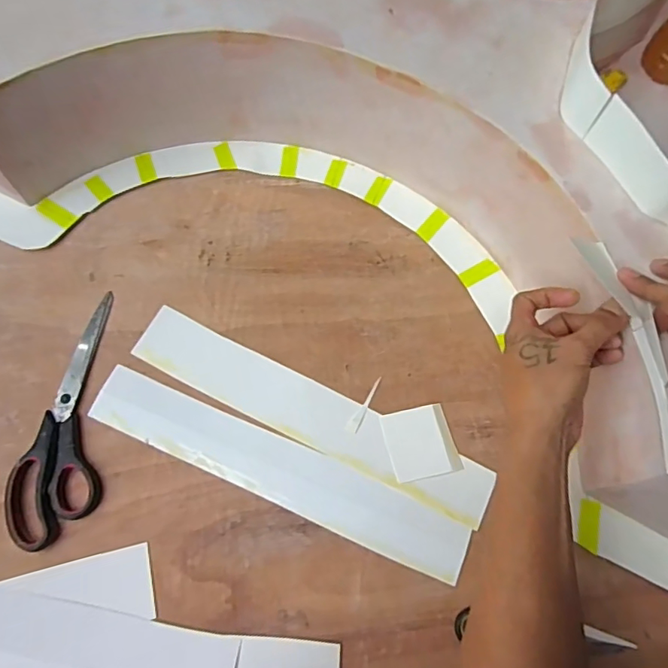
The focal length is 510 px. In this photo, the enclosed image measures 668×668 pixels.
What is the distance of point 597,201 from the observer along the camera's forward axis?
0.421 meters

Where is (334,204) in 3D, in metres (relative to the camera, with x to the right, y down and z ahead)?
(0.000, -0.144, 0.567)

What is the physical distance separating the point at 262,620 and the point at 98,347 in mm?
293

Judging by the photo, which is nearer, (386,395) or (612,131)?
(612,131)

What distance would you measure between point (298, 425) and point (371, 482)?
0.085 meters

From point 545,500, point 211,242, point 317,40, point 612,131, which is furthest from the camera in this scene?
point 211,242

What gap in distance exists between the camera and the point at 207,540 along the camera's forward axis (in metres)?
0.443

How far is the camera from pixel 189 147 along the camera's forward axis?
58.6cm

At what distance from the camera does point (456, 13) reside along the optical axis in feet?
1.614

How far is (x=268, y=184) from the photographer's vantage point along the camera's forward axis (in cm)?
57.4

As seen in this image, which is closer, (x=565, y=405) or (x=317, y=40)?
(x=565, y=405)

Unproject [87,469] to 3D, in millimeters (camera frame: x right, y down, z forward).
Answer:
(-221, 121, 457)

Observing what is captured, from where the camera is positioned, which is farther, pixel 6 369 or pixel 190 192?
pixel 190 192

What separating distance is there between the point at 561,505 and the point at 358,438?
7.46 inches

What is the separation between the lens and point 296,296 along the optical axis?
53.1cm

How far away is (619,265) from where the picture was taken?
1.321 feet

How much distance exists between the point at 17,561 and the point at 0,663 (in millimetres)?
78

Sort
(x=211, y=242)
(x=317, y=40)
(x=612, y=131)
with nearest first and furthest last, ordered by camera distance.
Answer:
(x=612, y=131) < (x=317, y=40) < (x=211, y=242)

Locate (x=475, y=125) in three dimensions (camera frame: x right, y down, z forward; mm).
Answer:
(127, -188, 458)

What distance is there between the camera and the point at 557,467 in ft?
1.138

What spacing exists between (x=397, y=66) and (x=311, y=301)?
23.4 cm

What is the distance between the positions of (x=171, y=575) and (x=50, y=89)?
44.5 cm

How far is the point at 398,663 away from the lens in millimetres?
416
